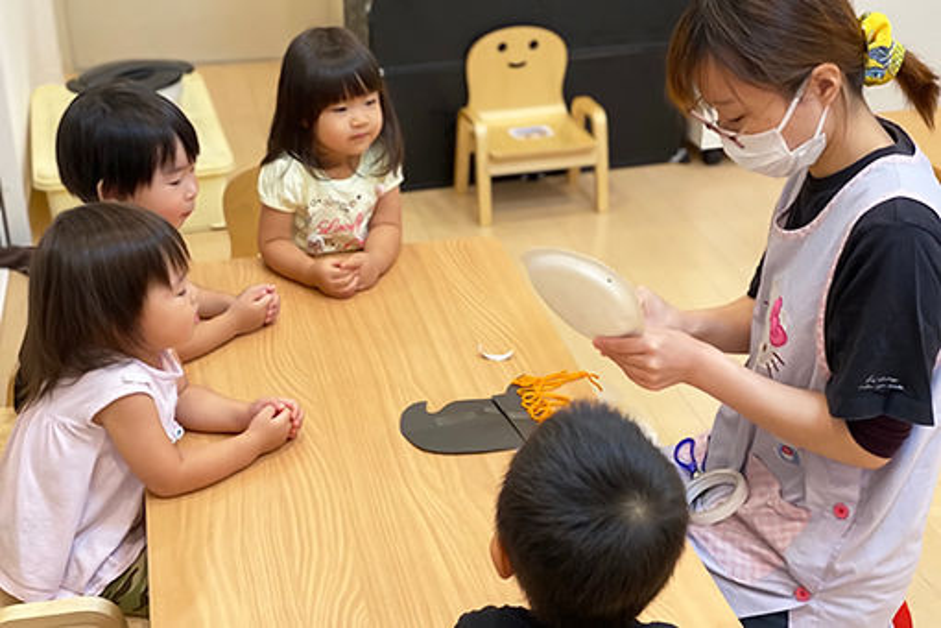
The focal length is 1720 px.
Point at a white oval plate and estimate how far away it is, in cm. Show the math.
Pixel: (583, 292)
Edge pixels: (524, 253), (643, 329)
Size in the image = √((643 − 524)² + (329 − 253)²) = 141 px
Real size ≈ 18.4 cm
Distance = focal length × real size / size in the image = 1720 × 18.4 / 141 = 224.5 cm
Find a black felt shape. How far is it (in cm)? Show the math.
Pixel: (469, 425)
Edge pixels: (401, 431), (534, 422)
Size in the image = √((534 − 401)² + (431 − 422)²) = 133 px
Real size ≈ 18.5 cm
Distance = focal length × real size / size in the image = 1720 × 18.5 / 133 = 239.2 cm
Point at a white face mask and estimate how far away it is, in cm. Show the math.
Pixel: (777, 148)
Edge pixels: (731, 157), (825, 133)
Size in the image = √((825 − 731)² + (157 − 133)²) = 97 px
Real size ≈ 12.8 cm
Distance = focal length × real size / size in the image = 1720 × 12.8 / 97 = 227.0 cm
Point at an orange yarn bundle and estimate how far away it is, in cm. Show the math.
Pixel: (545, 392)
Edge pixels: (521, 401), (596, 375)
Size in the image = √((596 − 521)² + (401 − 375)²) = 79 px
Real size ≈ 11.3 cm
Distance = focal length × real size / size in the image = 1720 × 11.3 / 79 = 246.0 cm
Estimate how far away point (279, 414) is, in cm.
234.1
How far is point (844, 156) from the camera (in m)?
2.25
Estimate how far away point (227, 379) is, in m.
2.51
